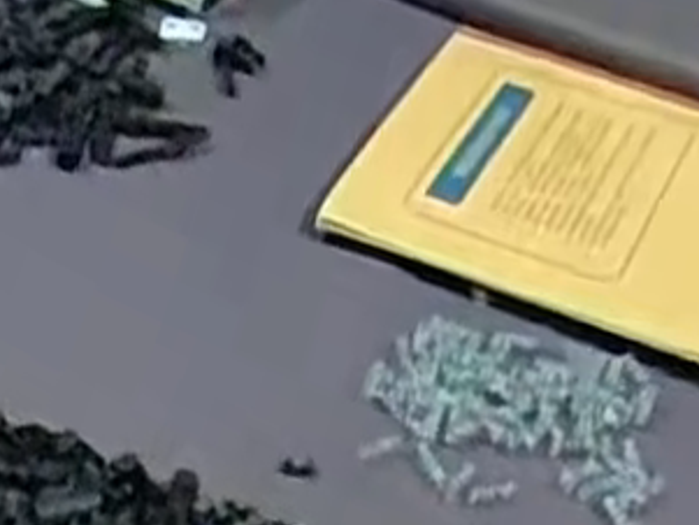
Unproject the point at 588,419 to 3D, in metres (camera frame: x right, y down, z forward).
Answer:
(0.073, 0.047, 0.509)

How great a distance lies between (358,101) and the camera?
0.65 metres

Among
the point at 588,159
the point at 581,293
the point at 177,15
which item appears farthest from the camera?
the point at 177,15

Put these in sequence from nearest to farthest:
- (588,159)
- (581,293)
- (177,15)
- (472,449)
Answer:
(472,449) → (581,293) → (588,159) → (177,15)

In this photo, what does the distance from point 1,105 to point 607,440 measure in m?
0.26

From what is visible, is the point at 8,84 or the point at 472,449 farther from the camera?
the point at 8,84

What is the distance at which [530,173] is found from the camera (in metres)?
0.60

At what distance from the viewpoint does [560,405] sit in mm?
512

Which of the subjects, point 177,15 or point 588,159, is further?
point 177,15

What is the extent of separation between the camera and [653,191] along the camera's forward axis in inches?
22.93

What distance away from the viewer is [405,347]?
1.736ft

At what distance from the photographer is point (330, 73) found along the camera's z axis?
0.65 m

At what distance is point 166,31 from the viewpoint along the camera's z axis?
658 millimetres

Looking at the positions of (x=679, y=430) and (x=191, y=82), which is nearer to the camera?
(x=679, y=430)

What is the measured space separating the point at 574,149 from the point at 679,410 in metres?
0.13

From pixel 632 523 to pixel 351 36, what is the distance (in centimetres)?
26.1

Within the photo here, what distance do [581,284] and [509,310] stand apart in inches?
0.99

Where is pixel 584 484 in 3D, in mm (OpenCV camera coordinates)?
(68, 65, 491)

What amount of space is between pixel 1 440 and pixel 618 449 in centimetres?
18.5

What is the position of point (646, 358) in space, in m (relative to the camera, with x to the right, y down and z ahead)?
(0.094, 0.030, 0.528)

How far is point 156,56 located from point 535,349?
206 millimetres

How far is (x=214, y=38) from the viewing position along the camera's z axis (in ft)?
2.14

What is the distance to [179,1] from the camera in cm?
67.8
